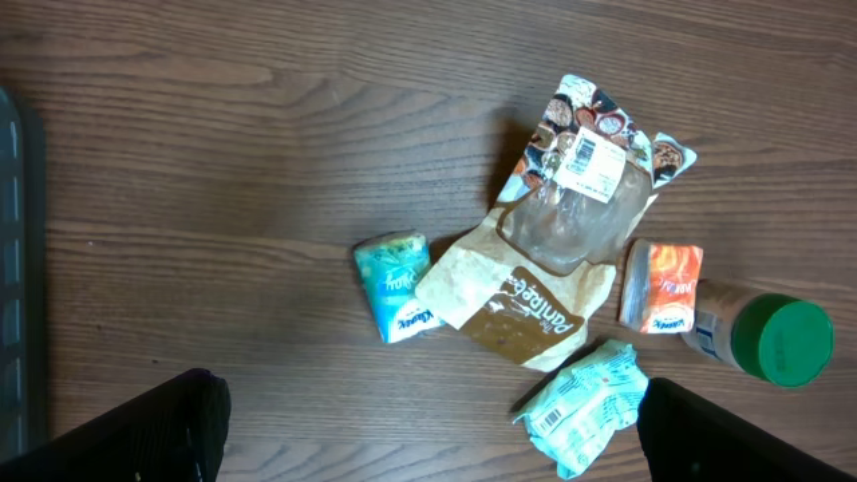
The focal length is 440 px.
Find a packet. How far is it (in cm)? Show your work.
Location: (516, 285)
Opposite edges: (480, 343), (632, 121)
Apparent size = √((632 - 480)² + (343 - 121)²) = 269 px
Physical size ≈ 18.9 cm
Depth = focal length · physical size / apparent size = 440 · 18.9 / 269 = 30.9 cm
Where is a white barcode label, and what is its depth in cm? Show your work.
Location: (587, 174)
Opposite edges: (580, 192), (606, 139)
Apparent size = √((606 - 580)² + (192 - 139)²) = 59 px
Physical size ≈ 3.9 cm
Depth = focal length · physical size / apparent size = 440 · 3.9 / 59 = 29.1 cm
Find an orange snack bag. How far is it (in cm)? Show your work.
Location: (662, 272)
Opposite edges: (654, 332), (666, 245)
Apparent size = √((666 - 654)² + (332 - 245)²) = 88 px
Physical size ≈ 7.2 cm
Depth = focal length · physical size / apparent size = 440 · 7.2 / 88 = 36.0 cm
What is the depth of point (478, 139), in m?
0.344
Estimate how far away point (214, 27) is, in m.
0.304
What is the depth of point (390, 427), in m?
0.355
